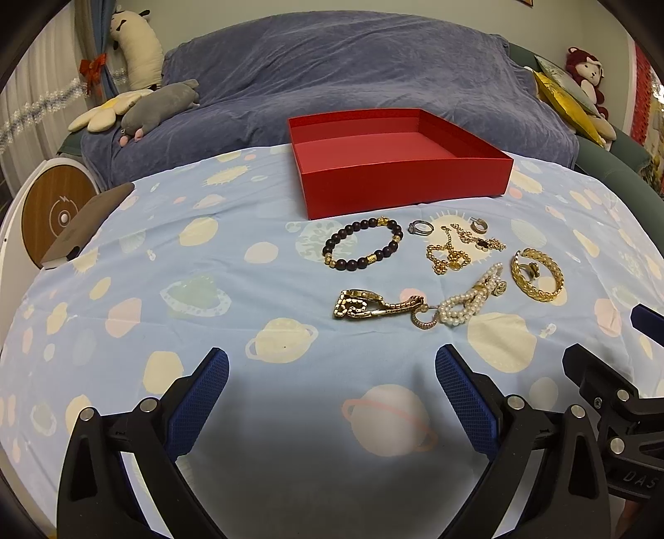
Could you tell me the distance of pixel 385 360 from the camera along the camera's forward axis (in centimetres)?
14.2

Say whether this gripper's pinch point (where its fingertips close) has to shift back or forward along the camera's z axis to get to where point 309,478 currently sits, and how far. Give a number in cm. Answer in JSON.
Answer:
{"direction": "back", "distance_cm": 3.2}

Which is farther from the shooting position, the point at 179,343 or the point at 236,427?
the point at 179,343

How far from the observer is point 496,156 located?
0.242 metres

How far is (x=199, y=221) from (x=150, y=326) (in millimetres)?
134

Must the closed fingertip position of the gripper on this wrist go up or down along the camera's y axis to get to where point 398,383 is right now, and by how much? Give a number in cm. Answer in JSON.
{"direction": "down", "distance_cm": 2.3}

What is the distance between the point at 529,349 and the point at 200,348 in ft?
0.728

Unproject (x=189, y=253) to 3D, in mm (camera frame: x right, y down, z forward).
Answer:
(-137, -24, 217)

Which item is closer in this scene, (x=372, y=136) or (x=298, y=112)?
(x=372, y=136)

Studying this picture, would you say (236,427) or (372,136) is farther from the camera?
(372,136)

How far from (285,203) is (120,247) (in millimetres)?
219

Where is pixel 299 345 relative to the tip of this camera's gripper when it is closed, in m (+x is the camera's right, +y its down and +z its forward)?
(-0.020, 0.005, 0.022)

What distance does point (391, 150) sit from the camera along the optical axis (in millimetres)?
343

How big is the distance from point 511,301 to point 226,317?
0.690 feet

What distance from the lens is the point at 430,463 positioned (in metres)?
0.099

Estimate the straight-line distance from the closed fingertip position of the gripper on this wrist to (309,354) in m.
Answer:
0.024

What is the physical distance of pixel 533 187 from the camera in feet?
0.911

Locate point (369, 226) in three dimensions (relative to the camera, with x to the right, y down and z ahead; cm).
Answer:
(3.3, -4.7, 22.6)

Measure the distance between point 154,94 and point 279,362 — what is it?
1.318 metres

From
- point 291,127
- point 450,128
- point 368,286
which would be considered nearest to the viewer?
point 368,286

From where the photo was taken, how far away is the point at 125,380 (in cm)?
13.1

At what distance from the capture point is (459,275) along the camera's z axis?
183 mm

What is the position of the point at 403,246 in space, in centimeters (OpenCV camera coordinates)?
(5.8, -2.7, 20.7)

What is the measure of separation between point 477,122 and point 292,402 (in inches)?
38.53

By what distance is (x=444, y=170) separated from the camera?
217mm

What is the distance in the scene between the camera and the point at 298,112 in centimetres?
69.5

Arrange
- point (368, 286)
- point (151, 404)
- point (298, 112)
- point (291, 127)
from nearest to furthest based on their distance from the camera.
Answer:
point (151, 404) < point (368, 286) < point (291, 127) < point (298, 112)
